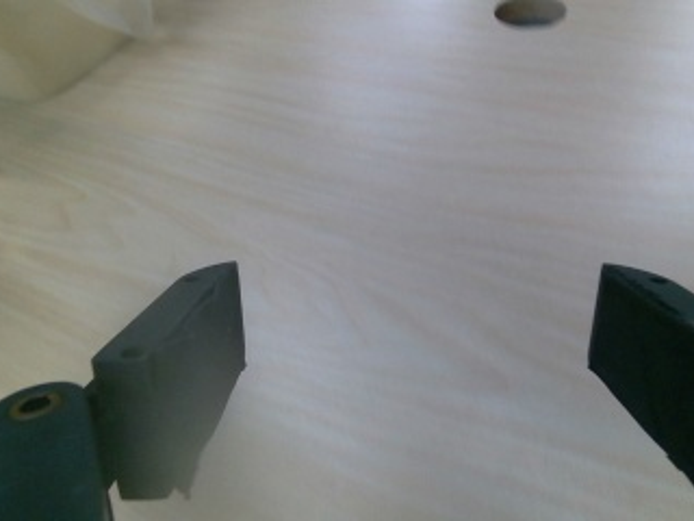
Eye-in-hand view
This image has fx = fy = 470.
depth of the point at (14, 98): 14.1 in
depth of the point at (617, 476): 5.9 in
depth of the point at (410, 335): 7.6 in
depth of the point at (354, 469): 6.5 in
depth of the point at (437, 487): 6.2 in
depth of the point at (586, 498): 5.9 in
